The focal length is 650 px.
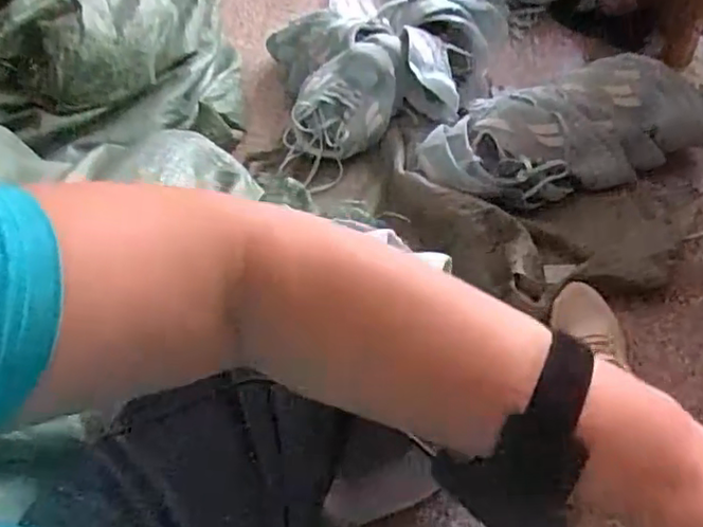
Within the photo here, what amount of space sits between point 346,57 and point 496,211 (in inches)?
17.27

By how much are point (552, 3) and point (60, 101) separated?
0.999 meters

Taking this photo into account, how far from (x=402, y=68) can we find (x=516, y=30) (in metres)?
0.383

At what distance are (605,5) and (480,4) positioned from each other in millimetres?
254

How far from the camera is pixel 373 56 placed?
1.178 m

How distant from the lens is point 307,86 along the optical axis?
1.199 meters

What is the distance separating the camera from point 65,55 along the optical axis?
117.3 centimetres

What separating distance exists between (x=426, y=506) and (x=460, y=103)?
706 mm

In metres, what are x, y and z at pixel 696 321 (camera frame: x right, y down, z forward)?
(0.474, 0.077, 0.867)

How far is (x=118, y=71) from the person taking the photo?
1.205 meters

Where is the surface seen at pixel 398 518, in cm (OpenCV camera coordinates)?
(5.9, 28.4, 79.0)

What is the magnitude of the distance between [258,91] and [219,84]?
0.132m

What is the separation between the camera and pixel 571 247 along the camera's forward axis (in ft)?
3.070

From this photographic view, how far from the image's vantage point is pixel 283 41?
1.345 metres

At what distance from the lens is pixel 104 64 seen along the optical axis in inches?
47.10

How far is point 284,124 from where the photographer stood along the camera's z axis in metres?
1.325

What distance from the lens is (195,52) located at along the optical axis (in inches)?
52.37

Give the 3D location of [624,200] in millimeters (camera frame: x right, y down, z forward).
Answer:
(421, -98, 960)
